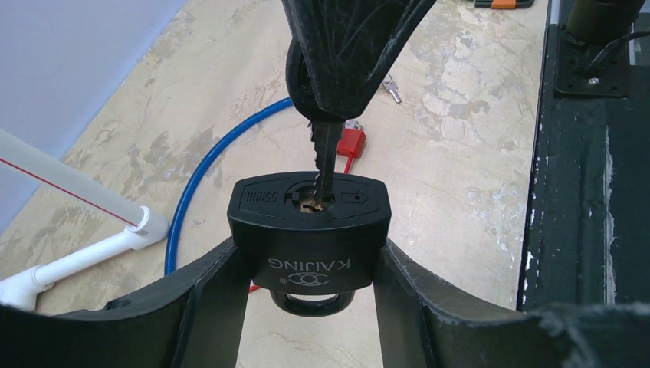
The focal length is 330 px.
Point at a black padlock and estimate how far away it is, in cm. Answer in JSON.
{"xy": [309, 222], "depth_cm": 10.8}
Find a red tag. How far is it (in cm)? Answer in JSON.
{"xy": [352, 142], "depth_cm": 40.1}
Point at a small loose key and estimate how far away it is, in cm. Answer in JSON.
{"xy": [391, 90], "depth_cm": 44.9}
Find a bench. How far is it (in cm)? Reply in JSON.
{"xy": [460, 169], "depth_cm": 37.1}
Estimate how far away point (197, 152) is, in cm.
48.6
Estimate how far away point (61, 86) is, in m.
0.572
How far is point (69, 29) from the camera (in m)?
0.567
